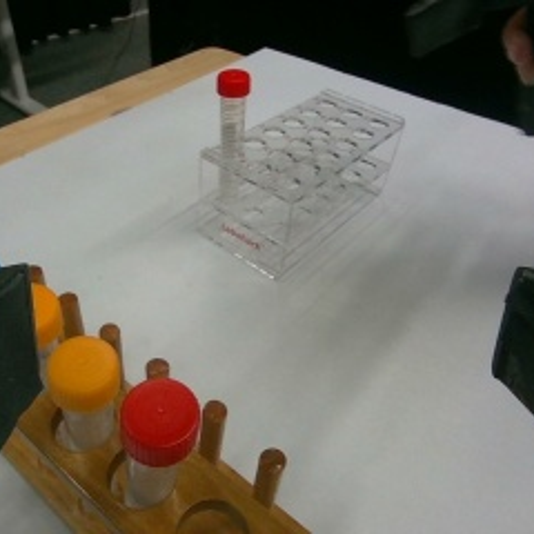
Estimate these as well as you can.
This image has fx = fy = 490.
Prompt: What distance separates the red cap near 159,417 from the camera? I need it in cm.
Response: about 12 cm

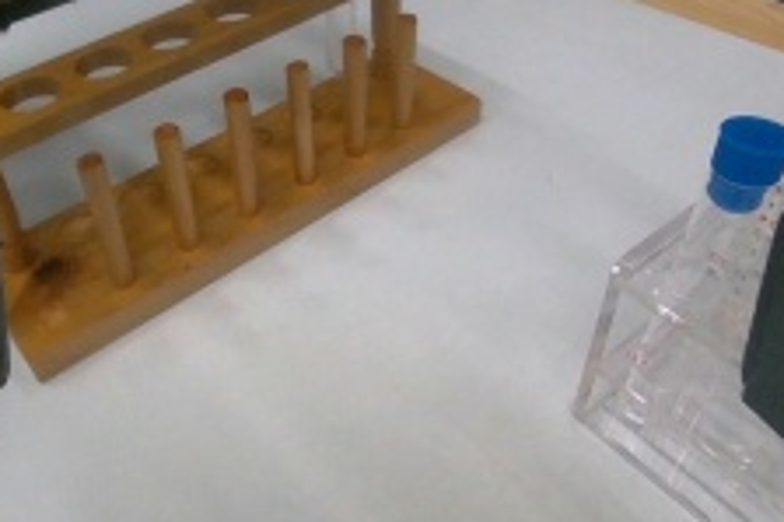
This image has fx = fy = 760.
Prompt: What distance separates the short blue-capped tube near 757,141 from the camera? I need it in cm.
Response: about 18 cm

